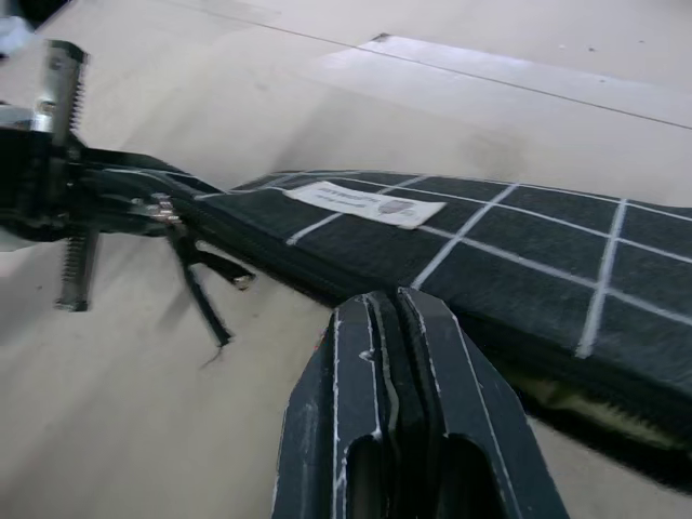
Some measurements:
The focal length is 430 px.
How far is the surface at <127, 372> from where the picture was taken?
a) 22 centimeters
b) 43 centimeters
a

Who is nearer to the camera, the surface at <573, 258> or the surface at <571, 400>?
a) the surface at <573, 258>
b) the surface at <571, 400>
b

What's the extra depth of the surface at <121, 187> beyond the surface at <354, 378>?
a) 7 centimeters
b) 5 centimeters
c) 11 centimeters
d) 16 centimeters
c

